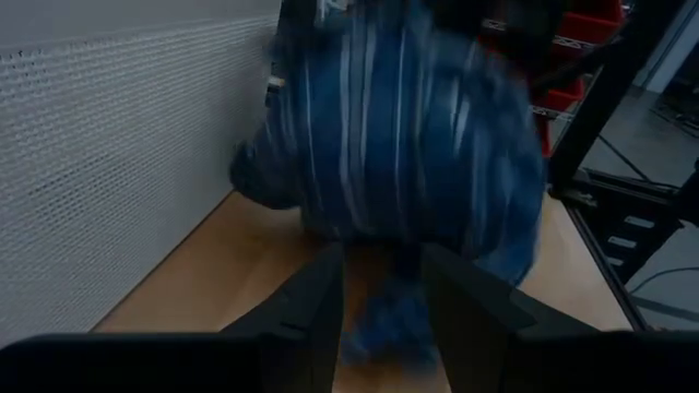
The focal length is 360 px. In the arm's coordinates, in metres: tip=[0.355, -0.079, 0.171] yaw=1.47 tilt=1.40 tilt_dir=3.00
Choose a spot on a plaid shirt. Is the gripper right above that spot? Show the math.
Plaid shirt: at (387, 70)
Spot straight below the gripper: below the picture
Gap right in the picture ≈ 0.003 m
Gap up in the picture ≈ 0.145 m
Picture right, in the arm's axes = (cos(yaw), sin(yaw)) = (cos(1.47), sin(1.47)) = (0.101, 0.995)
Picture up, in the arm's axes = (-sin(yaw), cos(yaw)) = (-0.995, 0.101)
Move = gap right * picture right + gap up * picture up = 0.003 * (0.101, 0.995) + 0.145 * (-0.995, 0.101) = (-0.144, 0.018) m
Target = tip + move = (0.355, -0.079) + (-0.144, 0.018) = (0.211, -0.061) m
Length of the move = sqrt((-0.144)^2 + 0.018^2) = 0.145 m
Lined up (within 0.02 m)? 0.145 >= 0.02, so no
